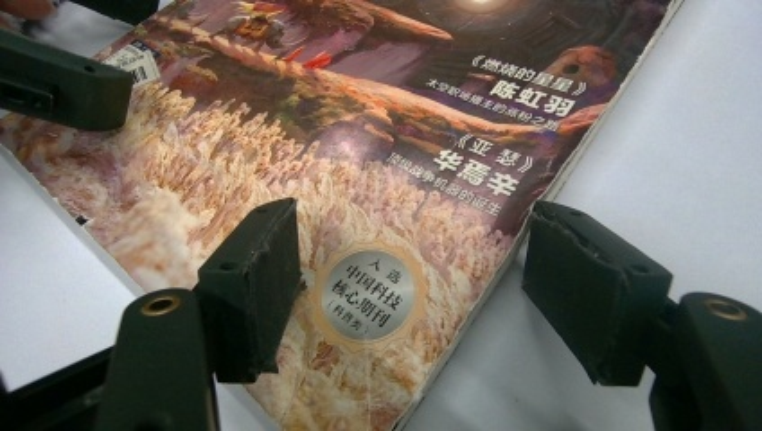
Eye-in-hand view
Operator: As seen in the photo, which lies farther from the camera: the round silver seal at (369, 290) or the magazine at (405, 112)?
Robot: The magazine
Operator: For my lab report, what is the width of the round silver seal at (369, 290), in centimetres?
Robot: 2.3 cm
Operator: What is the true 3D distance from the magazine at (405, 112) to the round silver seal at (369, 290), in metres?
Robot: 0.061 m
